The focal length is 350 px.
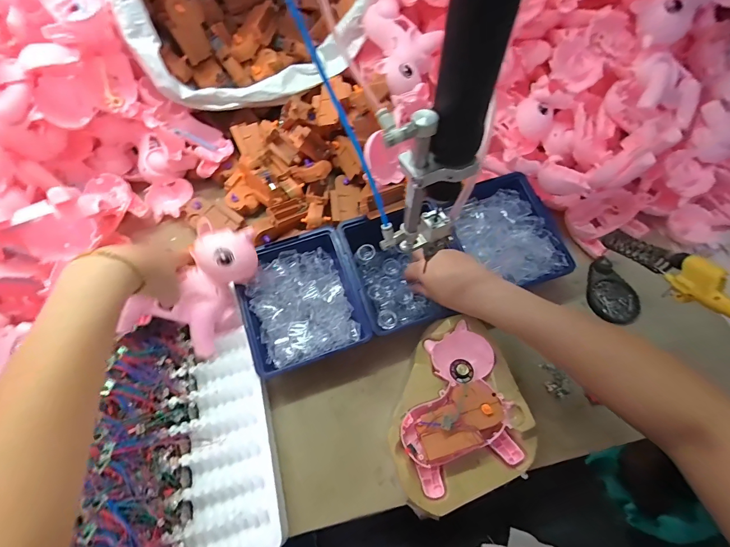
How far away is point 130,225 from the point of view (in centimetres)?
55.3

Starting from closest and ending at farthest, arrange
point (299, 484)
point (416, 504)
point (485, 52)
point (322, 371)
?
point (485, 52)
point (416, 504)
point (299, 484)
point (322, 371)

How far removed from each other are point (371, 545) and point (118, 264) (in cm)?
46.6

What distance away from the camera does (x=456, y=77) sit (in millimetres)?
199

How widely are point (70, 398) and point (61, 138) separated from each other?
455 millimetres

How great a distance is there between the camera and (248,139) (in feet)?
1.92

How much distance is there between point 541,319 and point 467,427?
135 mm

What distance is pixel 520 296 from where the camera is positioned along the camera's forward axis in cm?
36.9

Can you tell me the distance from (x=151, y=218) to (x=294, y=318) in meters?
0.33

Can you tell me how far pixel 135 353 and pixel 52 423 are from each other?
21.1 cm

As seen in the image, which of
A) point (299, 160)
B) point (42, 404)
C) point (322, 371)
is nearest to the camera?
point (42, 404)

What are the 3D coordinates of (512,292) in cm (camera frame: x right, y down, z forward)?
(15.8, 2.0, 37.5)

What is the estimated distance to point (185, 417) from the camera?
1.322ft

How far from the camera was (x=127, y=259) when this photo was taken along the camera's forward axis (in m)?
0.30

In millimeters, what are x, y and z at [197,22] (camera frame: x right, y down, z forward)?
(-265, -396, 553)

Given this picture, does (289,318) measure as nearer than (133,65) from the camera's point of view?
Yes

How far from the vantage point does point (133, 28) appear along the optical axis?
0.46m

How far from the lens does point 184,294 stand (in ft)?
1.33

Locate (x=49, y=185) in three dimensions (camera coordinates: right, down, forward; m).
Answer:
(-0.465, -0.129, 0.515)

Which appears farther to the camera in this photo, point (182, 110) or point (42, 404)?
point (182, 110)

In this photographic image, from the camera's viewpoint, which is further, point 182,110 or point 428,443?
point 182,110

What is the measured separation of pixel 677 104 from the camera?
529 mm

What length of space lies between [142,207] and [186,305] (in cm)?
23.5
